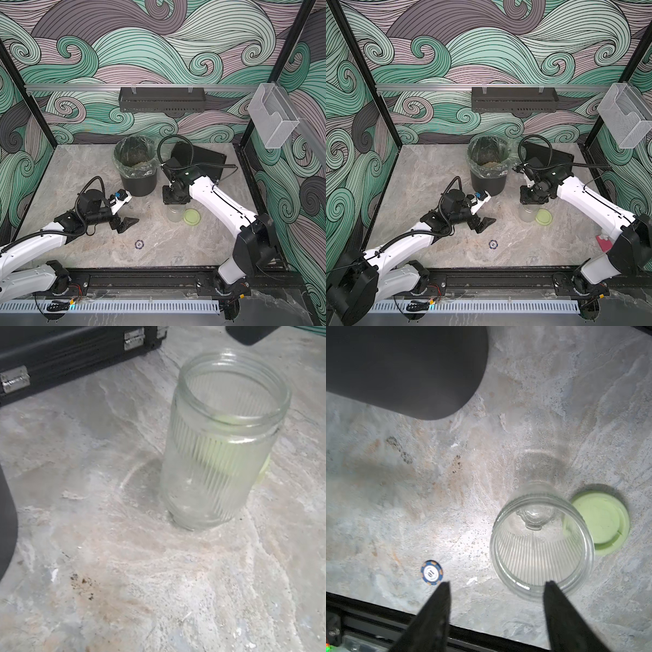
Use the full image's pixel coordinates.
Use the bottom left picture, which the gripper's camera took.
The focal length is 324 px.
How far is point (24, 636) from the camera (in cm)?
25.3
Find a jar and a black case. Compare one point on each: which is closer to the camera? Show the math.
Jar: pixel (221, 442), depth ≈ 22.6 cm
Black case: pixel (55, 331), depth ≈ 39.2 cm
Comparison: 22.6 < 39.2
Answer: jar
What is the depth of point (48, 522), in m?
0.31
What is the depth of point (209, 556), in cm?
29.7
